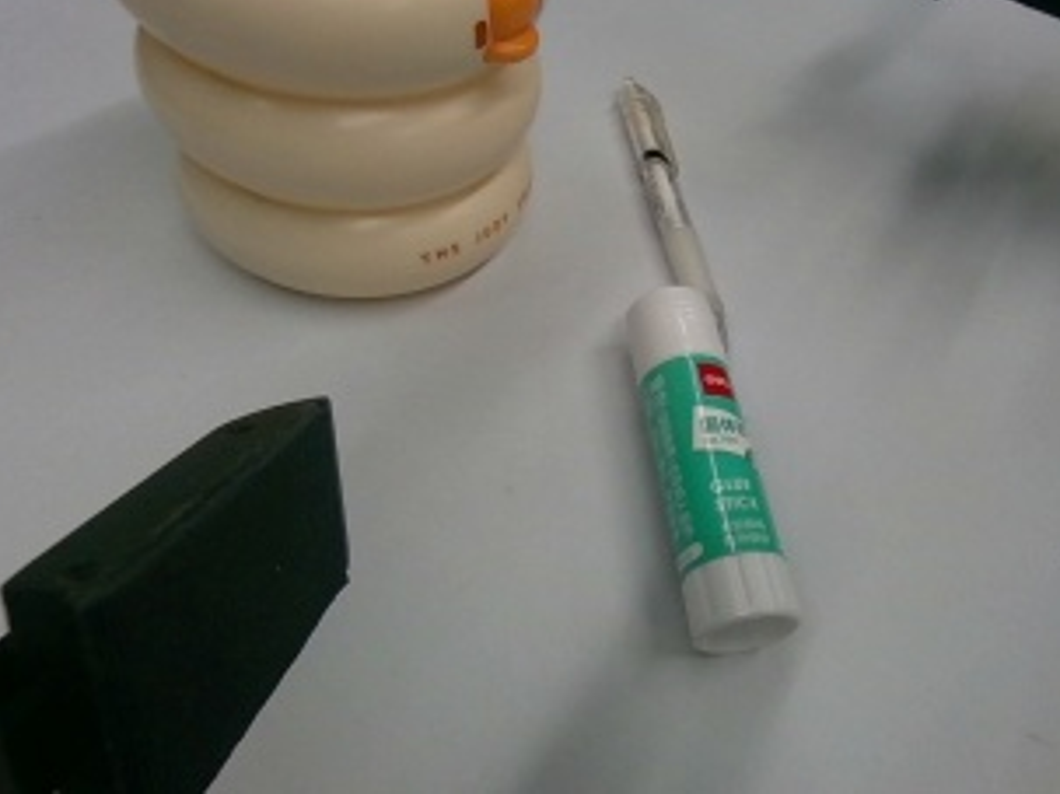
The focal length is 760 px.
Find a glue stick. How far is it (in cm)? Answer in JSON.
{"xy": [722, 533], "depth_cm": 17.3}
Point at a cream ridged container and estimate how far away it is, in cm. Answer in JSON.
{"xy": [341, 68], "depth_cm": 16.4}
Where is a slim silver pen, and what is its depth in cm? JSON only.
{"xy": [641, 110], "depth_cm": 30.0}
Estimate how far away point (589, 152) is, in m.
0.291
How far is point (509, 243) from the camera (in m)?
0.253
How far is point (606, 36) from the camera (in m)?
0.346
